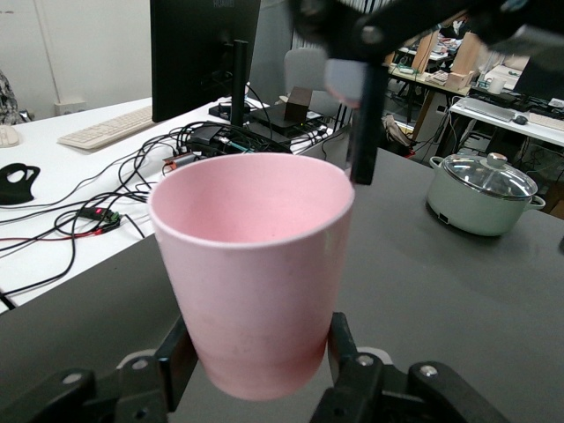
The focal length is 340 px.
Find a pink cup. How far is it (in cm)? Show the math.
Pixel: (251, 226)
Edges: (220, 388), (258, 153)
Size in pixels = √((258 − 220)² + (388 − 153)²) = 238 px
True size ≈ 9.5 cm
Depth = focal length × true size ÷ size in pixels = 340 × 9.5 ÷ 238 = 13.6 cm
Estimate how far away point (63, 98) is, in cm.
207.9
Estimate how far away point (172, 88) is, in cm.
85.2
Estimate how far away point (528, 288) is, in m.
0.775
